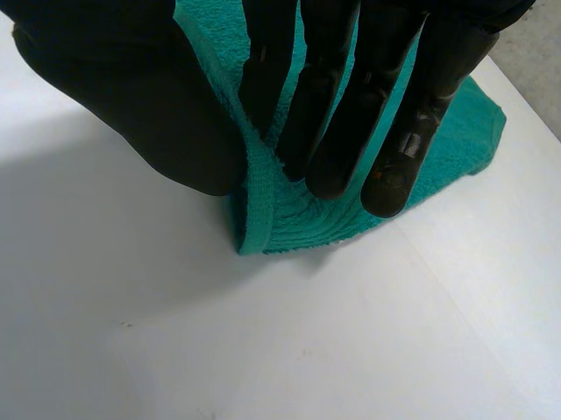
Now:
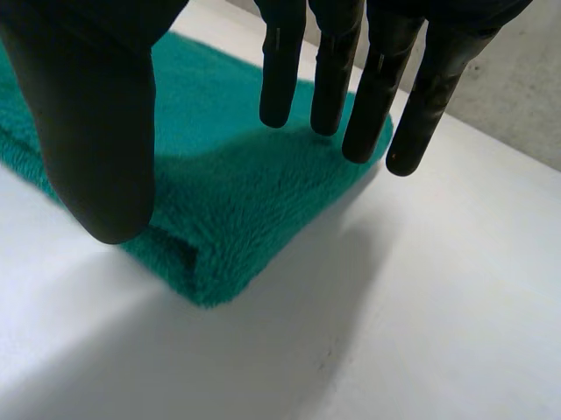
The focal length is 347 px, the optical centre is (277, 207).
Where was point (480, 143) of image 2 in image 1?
[497, 84]
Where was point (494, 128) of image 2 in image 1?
[518, 76]
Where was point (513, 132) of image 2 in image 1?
[533, 85]
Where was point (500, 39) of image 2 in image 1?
out of view
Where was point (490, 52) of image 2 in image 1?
out of view
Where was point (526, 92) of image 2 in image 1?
out of view
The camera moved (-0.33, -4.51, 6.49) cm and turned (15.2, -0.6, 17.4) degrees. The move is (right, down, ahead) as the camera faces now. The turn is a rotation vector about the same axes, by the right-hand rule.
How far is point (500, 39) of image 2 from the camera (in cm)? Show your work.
Same point in image 1: out of view, so can't triangulate
Depth by eye ≈ 50.5 cm
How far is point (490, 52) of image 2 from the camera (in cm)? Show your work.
Same point in image 1: out of view, so can't triangulate
Depth by eye ≈ 51.7 cm
